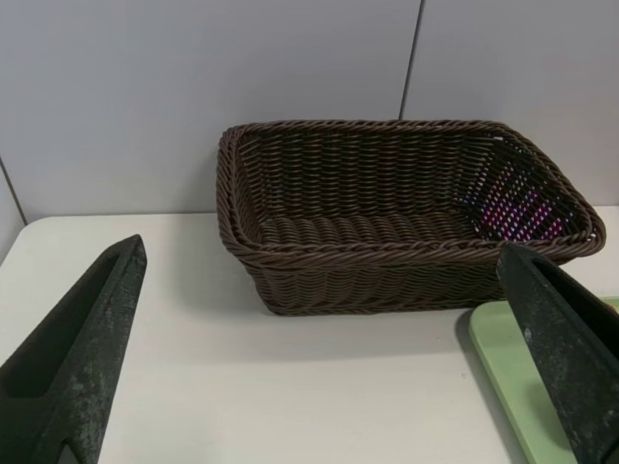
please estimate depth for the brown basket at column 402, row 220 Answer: about 51.1 centimeters
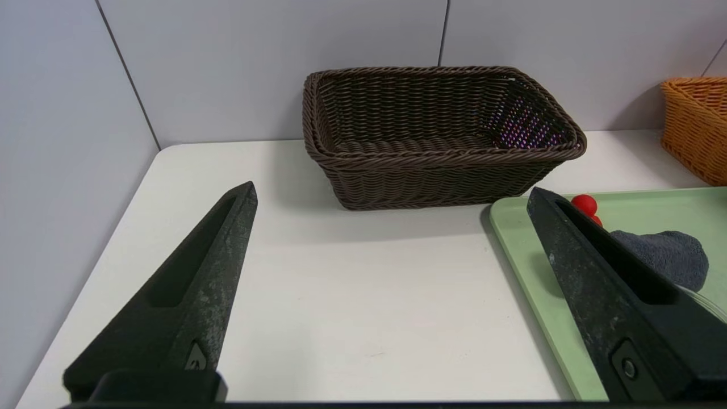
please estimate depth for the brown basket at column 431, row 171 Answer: about 37.1 centimeters
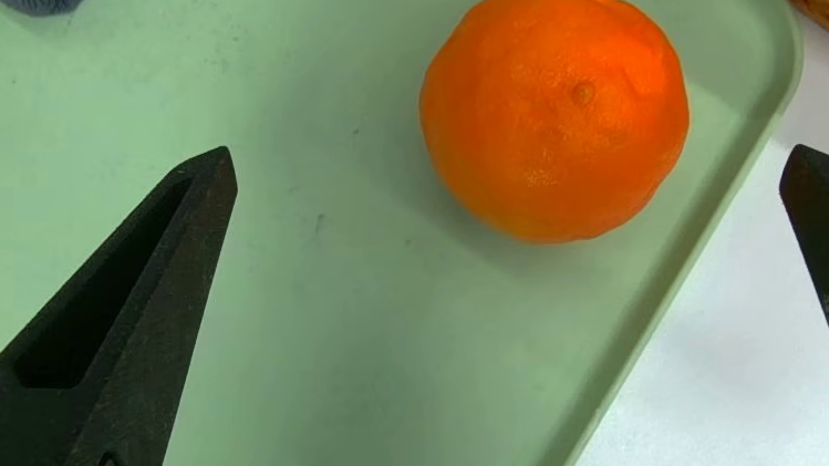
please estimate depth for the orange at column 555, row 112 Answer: about 17.1 centimeters
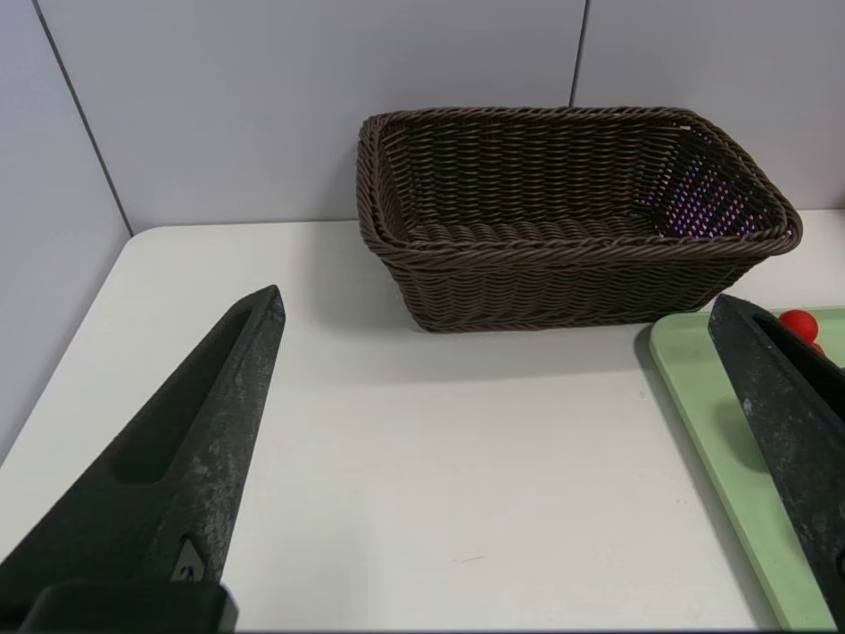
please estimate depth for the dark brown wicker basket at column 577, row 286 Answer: about 39.4 centimeters
